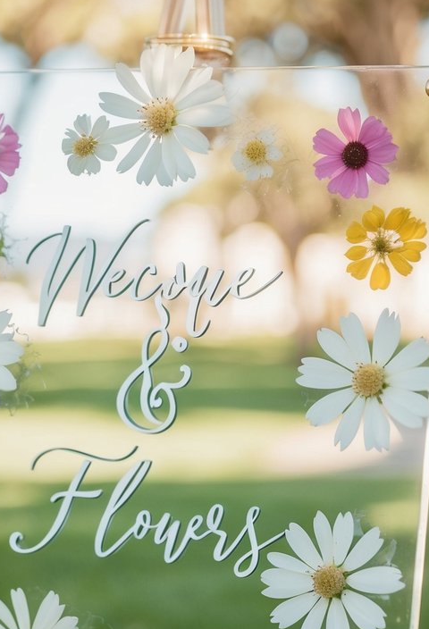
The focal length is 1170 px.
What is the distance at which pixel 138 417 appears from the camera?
4.26 ft

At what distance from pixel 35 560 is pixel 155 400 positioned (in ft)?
8.83

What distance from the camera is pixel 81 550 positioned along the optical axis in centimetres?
181

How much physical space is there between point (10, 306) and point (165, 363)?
0.19 meters

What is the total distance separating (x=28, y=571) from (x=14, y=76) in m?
2.56

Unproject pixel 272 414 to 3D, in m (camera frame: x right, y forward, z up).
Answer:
(0.15, 3.05, -0.26)

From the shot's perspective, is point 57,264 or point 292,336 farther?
point 292,336

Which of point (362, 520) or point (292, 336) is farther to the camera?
point (292, 336)

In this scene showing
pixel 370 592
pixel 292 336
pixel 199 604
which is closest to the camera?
pixel 370 592

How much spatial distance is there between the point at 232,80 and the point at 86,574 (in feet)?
7.29

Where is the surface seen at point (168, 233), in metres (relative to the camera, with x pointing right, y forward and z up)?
(-0.05, 1.39, 0.10)

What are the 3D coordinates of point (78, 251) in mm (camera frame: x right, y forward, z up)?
(-154, 1327, 71)

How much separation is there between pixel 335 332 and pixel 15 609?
0.47 m

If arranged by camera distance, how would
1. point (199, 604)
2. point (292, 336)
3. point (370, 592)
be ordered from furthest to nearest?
point (199, 604)
point (292, 336)
point (370, 592)

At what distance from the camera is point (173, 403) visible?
1288mm

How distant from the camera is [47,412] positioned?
1428 millimetres

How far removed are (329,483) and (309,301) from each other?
137 inches

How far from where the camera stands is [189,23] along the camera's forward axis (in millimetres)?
1479

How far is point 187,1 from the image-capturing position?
1.42 metres

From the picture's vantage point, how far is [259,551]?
1.24m

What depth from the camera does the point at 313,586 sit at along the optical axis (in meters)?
1.21

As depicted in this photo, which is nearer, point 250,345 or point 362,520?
point 362,520

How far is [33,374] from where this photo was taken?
1321mm
